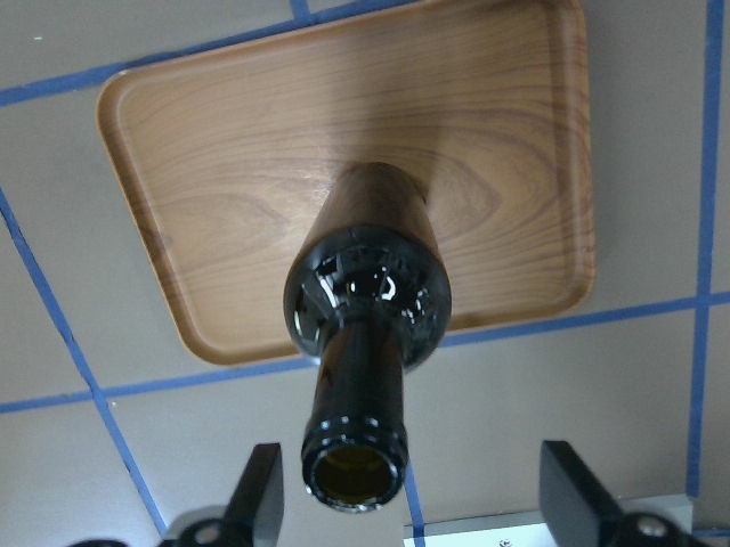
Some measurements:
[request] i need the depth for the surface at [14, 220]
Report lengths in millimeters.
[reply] 378 millimeters.
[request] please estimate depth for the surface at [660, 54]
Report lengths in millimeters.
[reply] 320 millimeters.
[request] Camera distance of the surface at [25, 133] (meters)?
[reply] 0.353 meters.
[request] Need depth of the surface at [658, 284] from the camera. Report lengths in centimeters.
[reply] 38.2 centimeters.
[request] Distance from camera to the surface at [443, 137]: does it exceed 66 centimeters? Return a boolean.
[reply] False
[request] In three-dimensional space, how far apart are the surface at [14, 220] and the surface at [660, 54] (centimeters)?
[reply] 44.8 centimeters.
